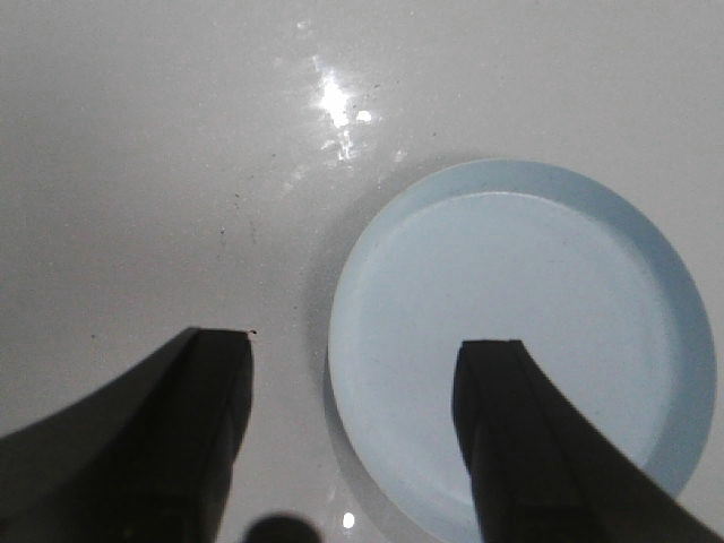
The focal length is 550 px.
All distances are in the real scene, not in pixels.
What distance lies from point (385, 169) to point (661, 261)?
0.486 feet

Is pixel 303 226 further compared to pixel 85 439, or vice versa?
pixel 303 226

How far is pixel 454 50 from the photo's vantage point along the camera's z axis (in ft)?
1.030

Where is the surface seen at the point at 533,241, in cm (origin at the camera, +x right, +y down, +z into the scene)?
(8.8, -0.3, 28.8)

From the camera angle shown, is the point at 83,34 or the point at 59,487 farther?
the point at 83,34

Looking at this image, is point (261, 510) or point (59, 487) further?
point (261, 510)

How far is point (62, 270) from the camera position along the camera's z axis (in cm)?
26.5

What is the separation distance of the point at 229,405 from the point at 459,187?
21.9 cm

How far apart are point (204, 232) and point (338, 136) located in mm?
86

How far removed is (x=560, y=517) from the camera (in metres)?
0.069

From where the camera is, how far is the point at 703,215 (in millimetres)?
301

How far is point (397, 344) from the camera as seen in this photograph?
0.269m

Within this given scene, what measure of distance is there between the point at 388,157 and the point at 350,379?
0.380ft

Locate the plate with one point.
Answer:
[533,341]

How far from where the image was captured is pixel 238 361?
101 mm

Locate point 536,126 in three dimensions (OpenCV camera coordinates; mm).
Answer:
(95, -66, 306)

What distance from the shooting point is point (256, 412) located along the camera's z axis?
10.06 inches

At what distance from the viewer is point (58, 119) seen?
0.930ft
